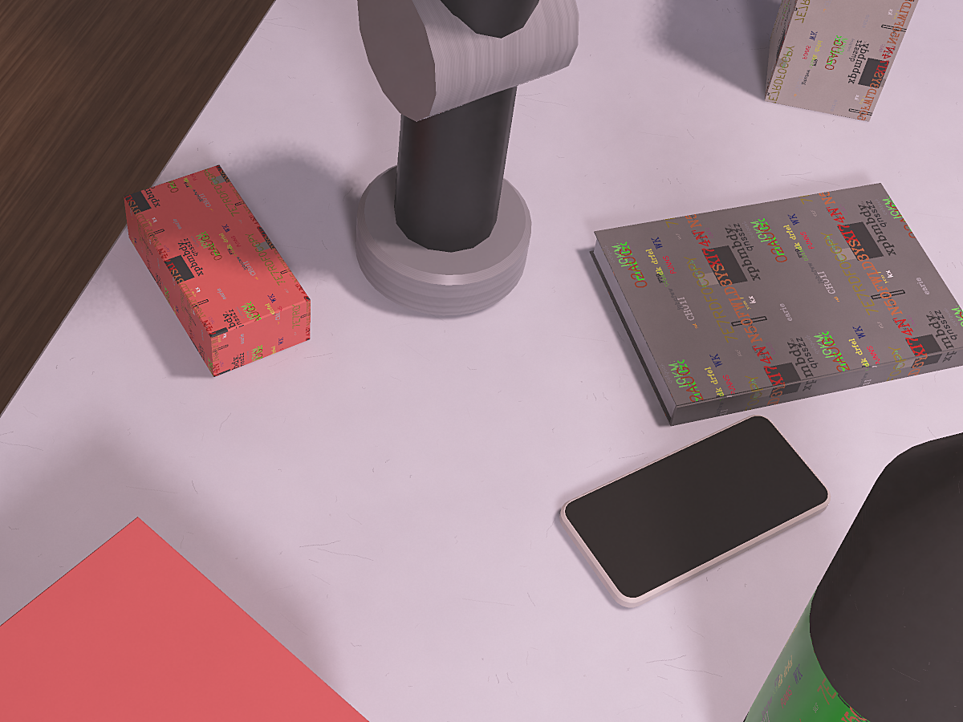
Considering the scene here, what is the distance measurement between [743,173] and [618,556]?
313mm

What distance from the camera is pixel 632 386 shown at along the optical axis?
0.86 metres

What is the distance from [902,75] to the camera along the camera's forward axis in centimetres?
105.2

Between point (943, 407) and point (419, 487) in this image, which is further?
point (943, 407)

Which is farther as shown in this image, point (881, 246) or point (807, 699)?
point (881, 246)

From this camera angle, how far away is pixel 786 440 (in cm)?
83.6

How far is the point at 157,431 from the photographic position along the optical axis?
2.651ft

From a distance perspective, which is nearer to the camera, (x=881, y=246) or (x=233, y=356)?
(x=233, y=356)

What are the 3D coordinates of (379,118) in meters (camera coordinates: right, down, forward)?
(-0.066, -0.157, 0.974)

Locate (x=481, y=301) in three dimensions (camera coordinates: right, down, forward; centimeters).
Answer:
(0.0, -3.5, 87.1)

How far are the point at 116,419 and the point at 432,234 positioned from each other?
202 mm

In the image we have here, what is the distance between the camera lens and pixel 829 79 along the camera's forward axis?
996mm

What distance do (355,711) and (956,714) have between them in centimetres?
23.9

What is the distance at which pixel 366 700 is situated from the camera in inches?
28.54

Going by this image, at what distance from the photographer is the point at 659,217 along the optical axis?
0.94m

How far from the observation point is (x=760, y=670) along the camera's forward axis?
0.76m

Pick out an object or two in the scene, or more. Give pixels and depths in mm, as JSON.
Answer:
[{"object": "phone", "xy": [692, 509], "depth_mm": 801}]

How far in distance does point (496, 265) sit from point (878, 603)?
379 mm
